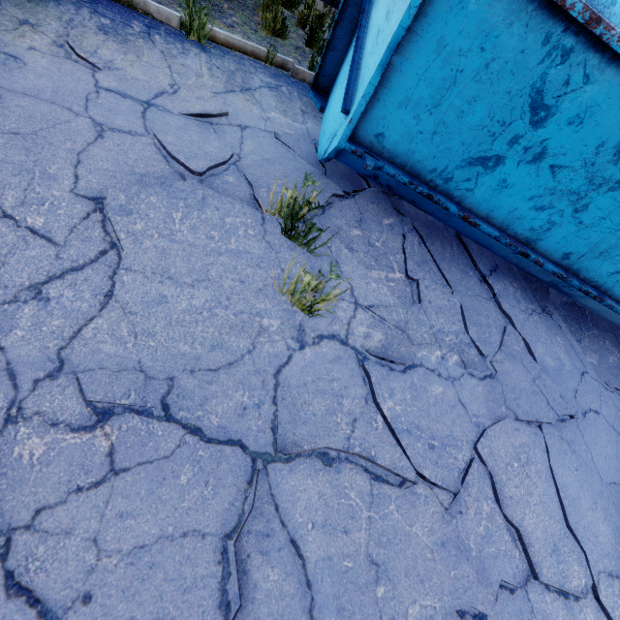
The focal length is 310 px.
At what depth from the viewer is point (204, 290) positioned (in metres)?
2.10

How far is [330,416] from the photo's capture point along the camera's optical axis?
78.7 inches

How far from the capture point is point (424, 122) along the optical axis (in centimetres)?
245

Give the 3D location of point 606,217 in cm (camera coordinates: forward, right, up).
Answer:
(263, 252, 78)

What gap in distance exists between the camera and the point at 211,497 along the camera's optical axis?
153 centimetres

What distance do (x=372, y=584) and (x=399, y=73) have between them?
323 cm

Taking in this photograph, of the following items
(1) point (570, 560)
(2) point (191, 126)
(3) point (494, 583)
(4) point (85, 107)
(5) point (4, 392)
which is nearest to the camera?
(5) point (4, 392)

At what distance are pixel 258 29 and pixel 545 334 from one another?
6111 mm

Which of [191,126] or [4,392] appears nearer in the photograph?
[4,392]

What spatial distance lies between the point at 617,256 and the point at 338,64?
3788 millimetres

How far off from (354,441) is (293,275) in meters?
1.31

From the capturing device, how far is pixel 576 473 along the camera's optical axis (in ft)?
8.69

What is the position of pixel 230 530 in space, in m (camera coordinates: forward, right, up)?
(1.52, -0.39, -1.08)

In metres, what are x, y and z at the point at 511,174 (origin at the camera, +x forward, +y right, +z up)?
(2.57, 1.68, 1.12)

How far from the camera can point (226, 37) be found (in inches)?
160

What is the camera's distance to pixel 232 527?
1530mm

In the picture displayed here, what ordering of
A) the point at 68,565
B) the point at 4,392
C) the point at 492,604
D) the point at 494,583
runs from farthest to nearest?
the point at 494,583 > the point at 492,604 > the point at 4,392 > the point at 68,565

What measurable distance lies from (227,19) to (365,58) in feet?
11.3

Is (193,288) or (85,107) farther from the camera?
(85,107)

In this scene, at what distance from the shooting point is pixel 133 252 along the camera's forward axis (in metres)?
1.98

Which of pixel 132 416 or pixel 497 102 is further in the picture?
pixel 497 102

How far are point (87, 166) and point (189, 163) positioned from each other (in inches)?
28.5

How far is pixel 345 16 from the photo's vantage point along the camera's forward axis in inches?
141
